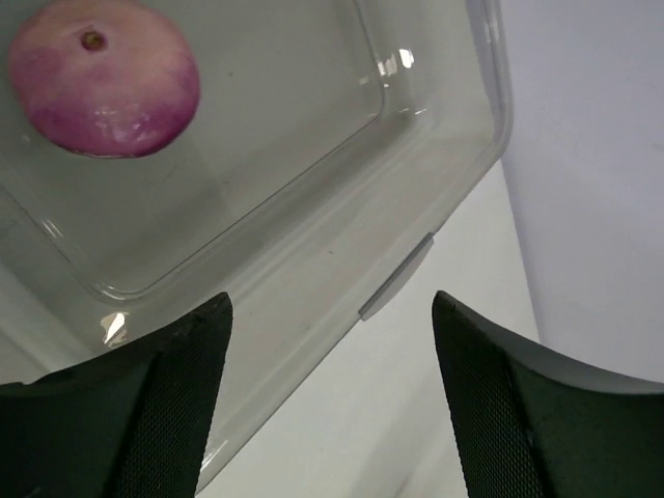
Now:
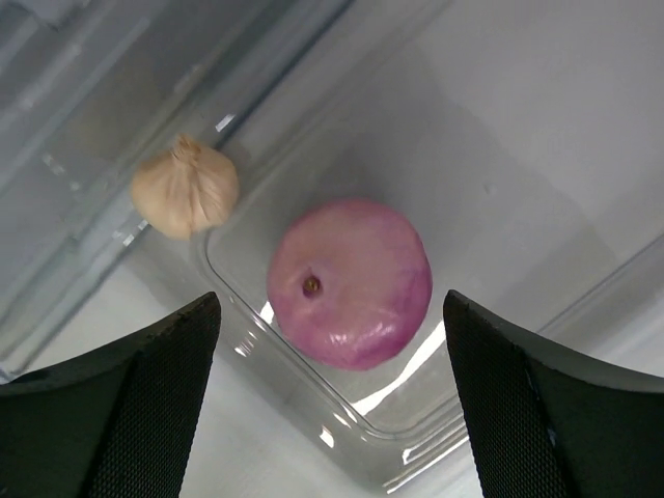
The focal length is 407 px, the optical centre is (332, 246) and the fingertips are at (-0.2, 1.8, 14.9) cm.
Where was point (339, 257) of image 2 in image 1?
[125, 23]
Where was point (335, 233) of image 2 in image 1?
[120, 7]
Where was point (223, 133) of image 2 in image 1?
out of view
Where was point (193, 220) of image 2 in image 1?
out of view
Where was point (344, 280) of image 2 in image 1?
[131, 42]
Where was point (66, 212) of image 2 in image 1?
out of view
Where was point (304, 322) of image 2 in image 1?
[79, 74]
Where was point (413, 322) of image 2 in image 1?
[190, 106]
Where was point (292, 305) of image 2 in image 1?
[62, 57]
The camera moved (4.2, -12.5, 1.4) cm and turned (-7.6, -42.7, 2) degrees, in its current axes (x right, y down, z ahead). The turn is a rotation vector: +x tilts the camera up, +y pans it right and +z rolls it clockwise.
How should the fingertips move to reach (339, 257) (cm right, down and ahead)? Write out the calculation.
Match in image 1: (125, 23)
Lens distortion: small
Corrected for the turn = (125, 23) rotated by (7.6, 42.7, -2) degrees = (435, -29)
Parallax in y = -29 − 257 = -286 px
Pixels from centre = -29 − 246 = -275 px
Depth = (focal length × move down − pixels from centre × move ahead) ÷ parallax = (407 × (-12.5) − (-275) × 1.4) ÷ (-286) = (-5087.5 − (-385)) ÷ (-286) = -4702.5 ÷ (-286) = 16.4 cm
Right of the camera = (x − centre x) × depth ÷ focal length = (339 − 332) × 16.4 ÷ 407 = 0.3 cm
Down from the camera = (y − centre y) × depth ÷ focal length = (257 − 246) × 16.4 ÷ 407 = 0.4 cm
Offset = (right, down, depth) − fingertips = (0.3, 0.4, 16.4) − (-0.2, 1.8, 14.9) = (0.5, -1.4, 1.5) cm
If I closed now, would that point be between the fingertips? no
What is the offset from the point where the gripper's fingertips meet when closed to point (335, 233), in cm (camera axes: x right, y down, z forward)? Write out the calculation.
Match in image 1: (120, 7)
Lens distortion: small
Corrected for the turn = (120, 7) rotated by (7.6, 42.7, -2) degrees = (430, -43)
Parallax in y = -43 − 233 = -276 px
Pixels from centre = -43 − 246 = -289 px
Depth = (focal length × move down − pixels from centre × move ahead) ÷ parallax = (407 × (-12.5) − (-289) × 1.4) ÷ (-276) = (-5087.5 − (-404.6)) ÷ (-276) = -4682.9 ÷ (-276) = 17.0 cm
Right of the camera = (x − centre x) × depth ÷ focal length = (335 − 332) × 17.0 ÷ 407 = 0.1 cm
Down from the camera = (y − centre y) × depth ÷ focal length = (233 − 246) × 17.0 ÷ 407 = -0.5 cm
Offset = (right, down, depth) − fingertips = (0.1, -0.5, 17.0) − (-0.2, 1.8, 14.9) = (0.3, -2.3, 2.1) cm
If I closed now, would that point be between the fingertips? no
